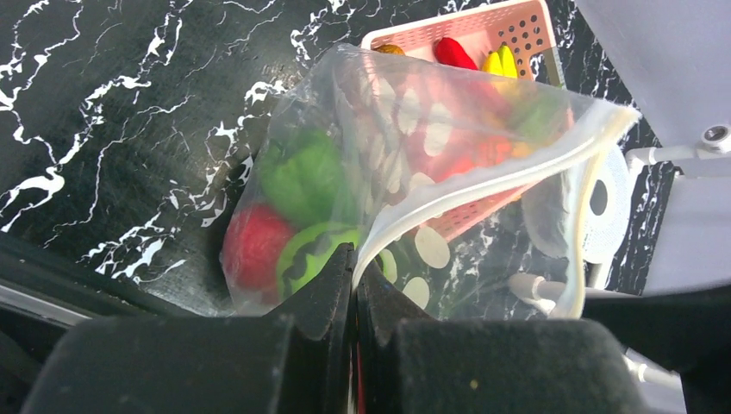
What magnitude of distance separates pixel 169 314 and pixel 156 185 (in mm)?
111

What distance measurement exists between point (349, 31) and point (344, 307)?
1.272ft

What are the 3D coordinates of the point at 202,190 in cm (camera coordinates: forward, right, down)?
(33.1, -14.0, -1.8)

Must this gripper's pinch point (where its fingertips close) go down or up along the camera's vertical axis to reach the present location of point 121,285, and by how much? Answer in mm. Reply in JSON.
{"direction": "down", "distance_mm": 44}

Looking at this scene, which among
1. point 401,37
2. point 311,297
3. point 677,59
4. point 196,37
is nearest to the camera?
point 311,297

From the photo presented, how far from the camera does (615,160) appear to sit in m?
0.58

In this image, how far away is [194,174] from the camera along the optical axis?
328 mm

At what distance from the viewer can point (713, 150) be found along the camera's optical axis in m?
0.60

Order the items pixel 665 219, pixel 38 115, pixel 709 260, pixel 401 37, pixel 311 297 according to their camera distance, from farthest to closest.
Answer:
1. pixel 665 219
2. pixel 709 260
3. pixel 401 37
4. pixel 38 115
5. pixel 311 297

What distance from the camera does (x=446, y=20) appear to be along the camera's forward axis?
37.0 cm

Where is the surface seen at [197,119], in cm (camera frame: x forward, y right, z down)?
(32.8, -14.2, -8.1)

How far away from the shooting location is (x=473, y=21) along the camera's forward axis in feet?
1.42

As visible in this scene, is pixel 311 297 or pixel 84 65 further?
pixel 84 65

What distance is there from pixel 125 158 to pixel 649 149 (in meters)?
0.83

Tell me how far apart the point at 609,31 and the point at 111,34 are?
77.1 cm

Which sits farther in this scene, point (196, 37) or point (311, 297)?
point (196, 37)

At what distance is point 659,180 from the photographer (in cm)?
81.8

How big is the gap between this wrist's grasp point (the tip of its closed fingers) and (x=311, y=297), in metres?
0.06

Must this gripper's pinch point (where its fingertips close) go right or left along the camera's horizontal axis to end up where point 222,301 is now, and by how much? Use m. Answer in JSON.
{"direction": "left", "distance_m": 0.123}

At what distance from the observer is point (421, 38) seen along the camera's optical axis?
0.41m

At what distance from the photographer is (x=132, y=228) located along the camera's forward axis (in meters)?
0.30

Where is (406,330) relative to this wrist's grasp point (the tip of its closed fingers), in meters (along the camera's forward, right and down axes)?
(-0.115, 0.007, -0.007)

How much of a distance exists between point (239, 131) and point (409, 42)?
206 mm

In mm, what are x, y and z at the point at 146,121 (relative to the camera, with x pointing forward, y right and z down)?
(308, -177, -74)

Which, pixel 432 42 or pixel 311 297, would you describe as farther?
pixel 432 42

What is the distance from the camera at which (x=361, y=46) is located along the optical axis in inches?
12.51

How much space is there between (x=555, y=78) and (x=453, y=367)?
0.54m
